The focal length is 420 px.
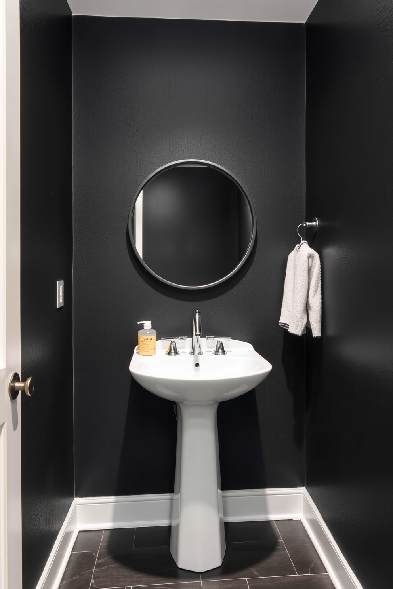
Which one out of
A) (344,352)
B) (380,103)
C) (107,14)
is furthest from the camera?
(107,14)

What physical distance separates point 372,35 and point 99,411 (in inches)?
72.7

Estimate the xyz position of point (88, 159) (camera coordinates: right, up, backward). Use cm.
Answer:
(-51, 63, -196)

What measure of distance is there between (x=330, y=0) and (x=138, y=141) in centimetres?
98

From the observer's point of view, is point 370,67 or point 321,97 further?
point 321,97

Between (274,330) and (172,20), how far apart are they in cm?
154

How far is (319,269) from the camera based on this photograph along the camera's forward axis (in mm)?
1806

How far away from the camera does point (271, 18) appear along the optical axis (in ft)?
6.47

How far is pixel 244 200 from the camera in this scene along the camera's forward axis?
6.55 ft

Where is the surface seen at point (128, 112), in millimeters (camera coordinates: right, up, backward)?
(-317, 852, -1962)

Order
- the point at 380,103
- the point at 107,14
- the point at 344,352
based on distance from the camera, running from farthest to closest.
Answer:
the point at 107,14
the point at 344,352
the point at 380,103

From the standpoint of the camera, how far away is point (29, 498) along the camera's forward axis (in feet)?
4.37

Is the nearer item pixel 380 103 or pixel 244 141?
pixel 380 103

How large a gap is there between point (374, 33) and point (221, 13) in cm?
89

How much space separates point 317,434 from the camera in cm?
190

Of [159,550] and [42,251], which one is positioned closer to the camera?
[42,251]

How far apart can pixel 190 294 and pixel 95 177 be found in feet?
2.31

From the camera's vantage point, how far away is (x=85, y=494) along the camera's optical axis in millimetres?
2004

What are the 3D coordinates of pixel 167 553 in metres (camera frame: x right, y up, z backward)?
(-0.13, -1.11, -1.80)

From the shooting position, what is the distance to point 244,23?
1.99 meters

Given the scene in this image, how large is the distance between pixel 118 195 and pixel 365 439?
1443mm

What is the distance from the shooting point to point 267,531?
1951 mm

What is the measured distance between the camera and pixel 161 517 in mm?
2014
